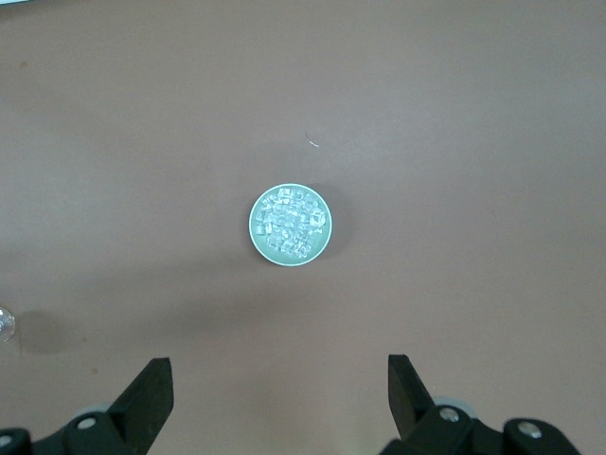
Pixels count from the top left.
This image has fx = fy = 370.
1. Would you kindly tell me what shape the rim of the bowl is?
The rim of the bowl is round.
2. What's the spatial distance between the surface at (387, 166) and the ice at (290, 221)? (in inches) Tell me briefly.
Best guess: 7.7 inches.
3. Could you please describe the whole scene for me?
A small pale green bowl holding clear, ice-like pieces sits on a plain greyish-beige surface. Two dark gripper fingers reach in from the bottom of the view, and part of a clear, shiny object shows at the left edge.
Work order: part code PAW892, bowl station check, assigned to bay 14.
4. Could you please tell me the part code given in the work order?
The part code is PAW892.
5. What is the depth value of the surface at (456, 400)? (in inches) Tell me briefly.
26.9 inches.
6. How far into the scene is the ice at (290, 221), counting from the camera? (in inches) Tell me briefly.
Approximately 23.8 inches.
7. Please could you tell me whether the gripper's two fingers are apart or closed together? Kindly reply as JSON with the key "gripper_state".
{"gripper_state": "apart"}
